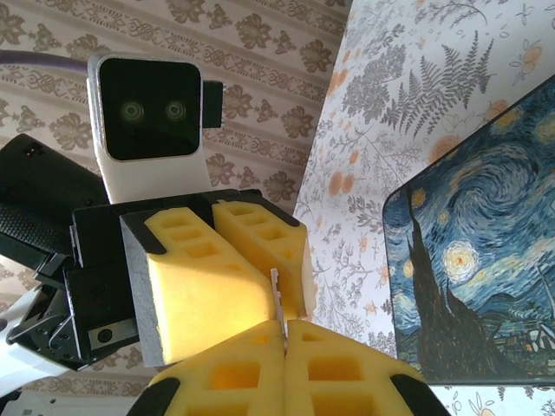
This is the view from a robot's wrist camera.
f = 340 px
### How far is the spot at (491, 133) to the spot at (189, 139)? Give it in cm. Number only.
15.8

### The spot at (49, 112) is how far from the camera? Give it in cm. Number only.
59.1

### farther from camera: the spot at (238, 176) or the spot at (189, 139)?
spot at (238, 176)

